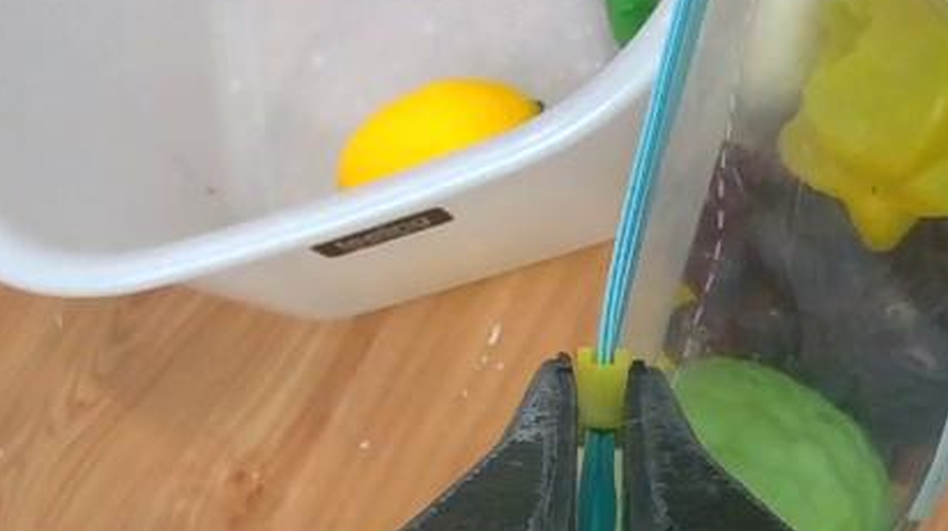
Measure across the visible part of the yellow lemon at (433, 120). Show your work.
Real size ≈ 7.1 cm
Endpoints: (340, 155), (515, 90)
Size in the image = √((515 − 340)² + (155 − 90)²) = 187 px
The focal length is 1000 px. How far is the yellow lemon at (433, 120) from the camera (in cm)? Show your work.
Distance = focal length × real size / size in the image = 1000 × 7.1 / 187 = 38.0 cm
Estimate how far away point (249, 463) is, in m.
0.418
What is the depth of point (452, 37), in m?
0.451
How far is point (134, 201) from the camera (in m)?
0.383
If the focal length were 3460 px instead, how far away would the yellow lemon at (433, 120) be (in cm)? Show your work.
Distance = focal length × real size / size in the image = 3460 × 7.1 / 187 = 131.4 cm
